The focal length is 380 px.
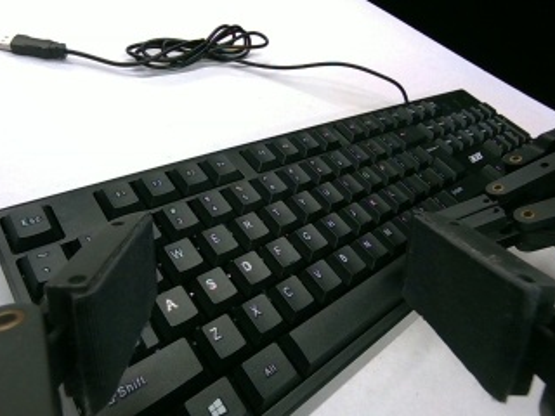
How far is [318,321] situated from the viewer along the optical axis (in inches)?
6.30

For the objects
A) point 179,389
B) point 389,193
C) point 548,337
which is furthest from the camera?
point 389,193

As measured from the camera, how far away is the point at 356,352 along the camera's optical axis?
0.526 ft

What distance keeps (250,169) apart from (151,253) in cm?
12.0

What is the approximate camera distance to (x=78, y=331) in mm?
63

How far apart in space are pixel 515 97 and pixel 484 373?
0.52 meters

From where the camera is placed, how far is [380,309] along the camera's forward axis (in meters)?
0.18

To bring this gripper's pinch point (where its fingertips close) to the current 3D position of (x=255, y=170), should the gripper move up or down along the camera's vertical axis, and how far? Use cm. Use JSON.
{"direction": "up", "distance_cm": 2.9}

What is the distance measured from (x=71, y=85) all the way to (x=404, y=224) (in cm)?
23.4

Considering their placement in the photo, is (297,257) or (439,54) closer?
(297,257)

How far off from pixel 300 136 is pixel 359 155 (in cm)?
4.1

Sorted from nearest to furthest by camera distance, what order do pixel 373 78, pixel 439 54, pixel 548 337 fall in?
pixel 548 337 → pixel 373 78 → pixel 439 54

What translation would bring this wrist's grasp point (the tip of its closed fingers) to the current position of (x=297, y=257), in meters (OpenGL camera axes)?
(0.007, -0.015, -0.063)

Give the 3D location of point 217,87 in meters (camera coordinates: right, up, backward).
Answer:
(-0.049, 0.097, -0.301)

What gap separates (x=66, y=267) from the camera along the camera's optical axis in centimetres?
6.9

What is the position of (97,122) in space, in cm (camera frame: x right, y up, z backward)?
(-11.3, 5.4, -23.0)

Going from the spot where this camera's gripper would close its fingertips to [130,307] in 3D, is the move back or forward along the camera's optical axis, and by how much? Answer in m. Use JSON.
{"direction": "back", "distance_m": 0.031}

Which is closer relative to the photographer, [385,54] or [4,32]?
[4,32]

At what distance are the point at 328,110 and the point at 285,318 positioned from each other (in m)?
0.22

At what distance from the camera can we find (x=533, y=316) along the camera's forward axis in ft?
0.23

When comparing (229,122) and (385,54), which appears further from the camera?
(385,54)

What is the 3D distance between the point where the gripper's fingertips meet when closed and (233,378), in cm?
6.3

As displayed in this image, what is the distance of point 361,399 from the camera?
16.2cm

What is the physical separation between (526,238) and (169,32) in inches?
12.77

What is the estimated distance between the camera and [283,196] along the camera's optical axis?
8.13 inches

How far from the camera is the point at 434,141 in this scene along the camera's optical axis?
30.3 centimetres

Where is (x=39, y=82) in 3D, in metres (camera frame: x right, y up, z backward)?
(-0.159, 0.084, -0.239)
